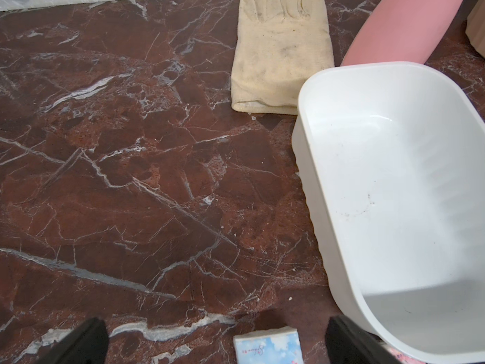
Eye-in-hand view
Query: After going 9 inches forward, am I still short of the white storage box at (429, 219)?
A) Yes B) No
Result: B)
Query: How much left-right adjustment before the fingers are lined up with the white storage box at (429, 219)?
A) right by 9 inches B) left by 9 inches
Result: A)
